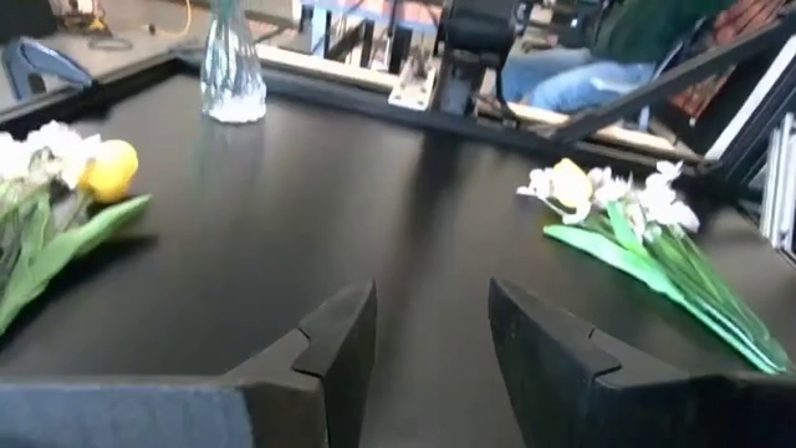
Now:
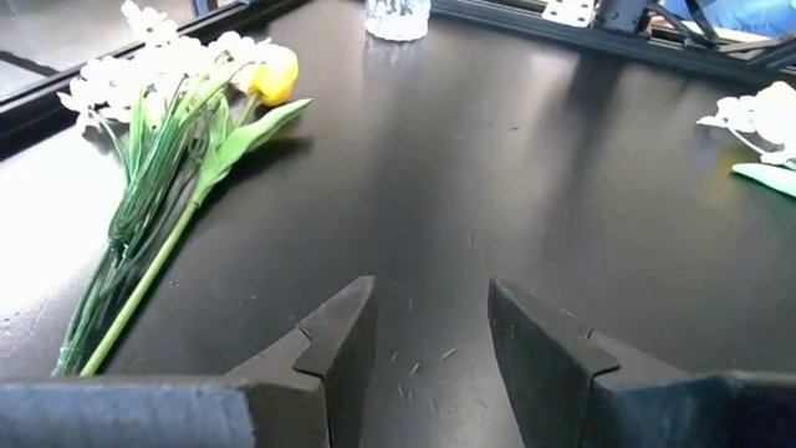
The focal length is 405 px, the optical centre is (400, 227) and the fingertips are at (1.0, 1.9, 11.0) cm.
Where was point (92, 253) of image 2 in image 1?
out of view
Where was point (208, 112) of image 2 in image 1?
[20, 218]
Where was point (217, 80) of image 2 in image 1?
[31, 182]
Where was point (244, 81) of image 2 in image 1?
[71, 178]
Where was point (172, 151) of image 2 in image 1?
out of view
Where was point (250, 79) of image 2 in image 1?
[78, 175]
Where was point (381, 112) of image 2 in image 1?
[226, 198]
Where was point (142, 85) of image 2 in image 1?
out of view
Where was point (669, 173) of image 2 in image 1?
[497, 237]
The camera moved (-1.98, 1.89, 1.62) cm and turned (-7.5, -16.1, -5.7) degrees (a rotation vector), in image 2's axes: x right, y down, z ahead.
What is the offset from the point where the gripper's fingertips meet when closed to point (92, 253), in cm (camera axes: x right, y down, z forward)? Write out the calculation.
Match in image 1: out of view, so can't triangulate
Depth by eye ≈ 20.5 cm
Right of the camera ≈ -15.9 cm
Down from the camera ≈ 1.3 cm
Offset = (right, down, depth) - fingertips = (-15.9, 1.3, 20.5) - (1.0, 1.9, 11.0) = (-16.9, -0.6, 9.5) cm
Would the fingertips close on that exact spot? no
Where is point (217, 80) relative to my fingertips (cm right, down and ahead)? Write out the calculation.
Match in image 1: (31, 182)
Lens distortion: small
With the camera's turn undone = (31, 182) rotated by (7.5, 16.1, 5.7) degrees = (201, 114)
Disparity in y = 114 - 80 = 34 px
Pixels from centre = 114 - 227 = -113 px
Depth = (focal length × move down - pixels from centre × move ahead) / disparity = (405 × 1.89 - (-113) × 1.62) / 34 = (765.45 - (-183.06)) / 34 = 948.51 / 34 = 27.9 cm
Right of the camera ≈ -12.8 cm
Down from the camera ≈ -10.3 cm
Offset = (right, down, depth) - fingertips = (-12.8, -10.3, 27.9) - (1.0, 1.9, 11.0) = (-13.8, -12.2, 16.9) cm
Would the fingertips close on that exact spot? no
